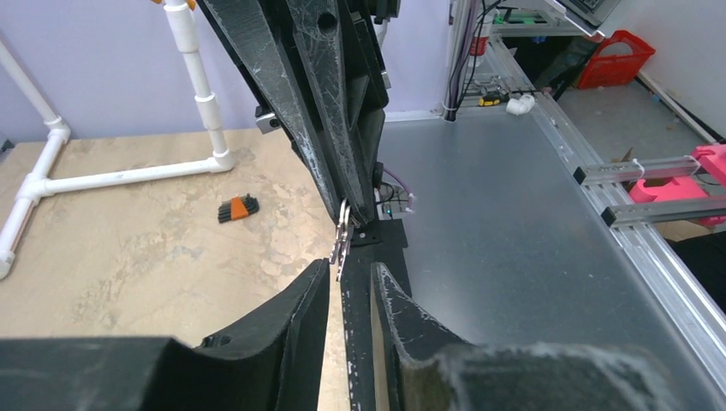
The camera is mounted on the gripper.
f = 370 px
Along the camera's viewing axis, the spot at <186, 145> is 33 inches out.
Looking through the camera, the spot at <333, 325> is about 22 inches away.
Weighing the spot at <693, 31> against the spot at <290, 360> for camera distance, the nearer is the spot at <290, 360>.
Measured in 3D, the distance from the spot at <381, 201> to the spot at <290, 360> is 25 inches.
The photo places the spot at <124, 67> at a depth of 30 inches.
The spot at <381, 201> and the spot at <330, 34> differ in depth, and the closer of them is the spot at <330, 34>.
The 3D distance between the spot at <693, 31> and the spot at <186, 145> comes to 115 inches.
